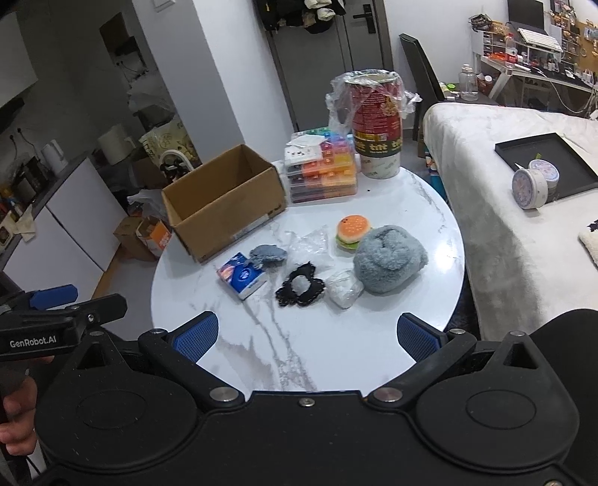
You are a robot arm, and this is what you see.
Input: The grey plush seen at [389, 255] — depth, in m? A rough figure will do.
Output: Roughly 0.33 m.
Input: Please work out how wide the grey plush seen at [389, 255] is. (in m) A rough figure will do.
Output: Roughly 0.09 m.
